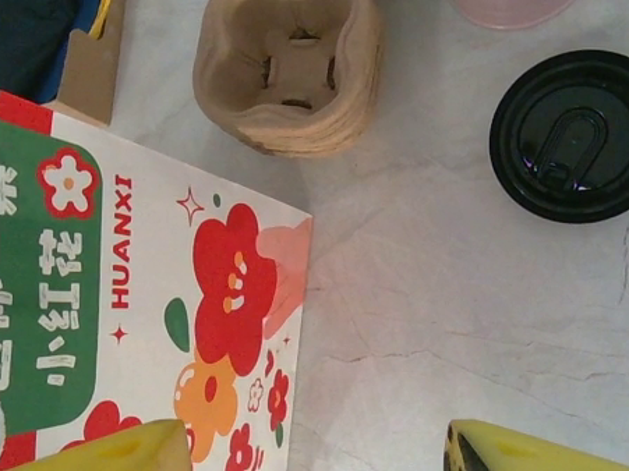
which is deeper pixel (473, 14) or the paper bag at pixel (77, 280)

pixel (473, 14)

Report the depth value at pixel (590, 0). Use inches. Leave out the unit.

13.4

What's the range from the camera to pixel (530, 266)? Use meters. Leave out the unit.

0.330

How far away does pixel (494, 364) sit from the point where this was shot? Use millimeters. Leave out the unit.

328

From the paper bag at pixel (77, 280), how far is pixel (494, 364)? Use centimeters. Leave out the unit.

24.5

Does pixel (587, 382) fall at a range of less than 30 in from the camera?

yep

